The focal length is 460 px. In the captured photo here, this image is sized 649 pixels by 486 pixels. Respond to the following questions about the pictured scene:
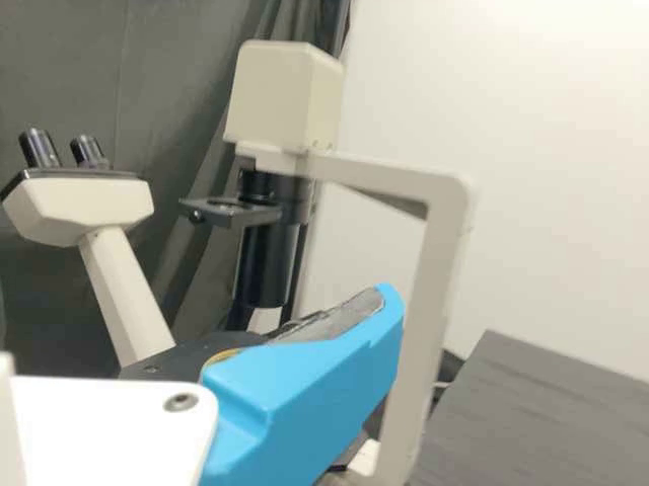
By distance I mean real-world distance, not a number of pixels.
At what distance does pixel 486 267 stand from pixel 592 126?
34.7 cm

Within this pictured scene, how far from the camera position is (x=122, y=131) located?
2.505ft

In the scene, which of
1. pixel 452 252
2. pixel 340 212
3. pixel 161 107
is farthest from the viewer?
pixel 340 212

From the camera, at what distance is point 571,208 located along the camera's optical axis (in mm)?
925

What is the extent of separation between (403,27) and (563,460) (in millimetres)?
940

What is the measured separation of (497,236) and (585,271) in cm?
18.0

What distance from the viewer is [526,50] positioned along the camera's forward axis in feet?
3.098

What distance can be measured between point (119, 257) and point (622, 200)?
0.895m

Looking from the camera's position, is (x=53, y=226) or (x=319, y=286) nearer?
(x=53, y=226)

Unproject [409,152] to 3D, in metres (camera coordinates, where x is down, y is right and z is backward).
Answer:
(-0.211, 0.199, -1.071)

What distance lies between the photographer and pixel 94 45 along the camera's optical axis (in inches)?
27.35

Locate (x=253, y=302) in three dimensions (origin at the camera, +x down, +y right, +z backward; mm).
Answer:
(46, -55, -352)

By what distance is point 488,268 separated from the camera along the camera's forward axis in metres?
1.004

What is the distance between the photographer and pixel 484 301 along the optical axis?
101.1 cm

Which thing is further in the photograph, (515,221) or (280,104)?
(515,221)

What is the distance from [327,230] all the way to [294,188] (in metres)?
0.852

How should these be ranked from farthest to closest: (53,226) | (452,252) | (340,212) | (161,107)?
(340,212), (161,107), (53,226), (452,252)

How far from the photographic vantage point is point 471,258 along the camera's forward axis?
1.018 meters

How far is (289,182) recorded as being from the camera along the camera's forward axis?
0.324 meters

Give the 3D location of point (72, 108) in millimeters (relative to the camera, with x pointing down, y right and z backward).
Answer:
(-200, -377, -689)

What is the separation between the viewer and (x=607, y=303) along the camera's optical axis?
2.963 feet

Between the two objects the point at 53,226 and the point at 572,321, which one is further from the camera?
the point at 572,321

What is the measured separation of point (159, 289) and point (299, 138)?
821 millimetres
